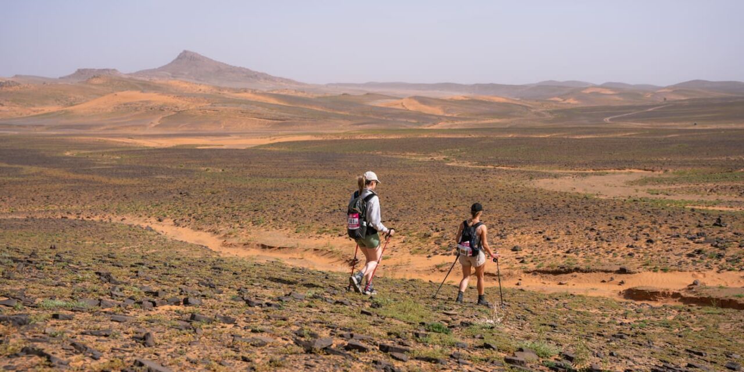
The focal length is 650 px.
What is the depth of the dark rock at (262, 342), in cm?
684.8
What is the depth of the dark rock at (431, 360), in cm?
680.5
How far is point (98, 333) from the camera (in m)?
6.516
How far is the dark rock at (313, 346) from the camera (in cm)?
677.0
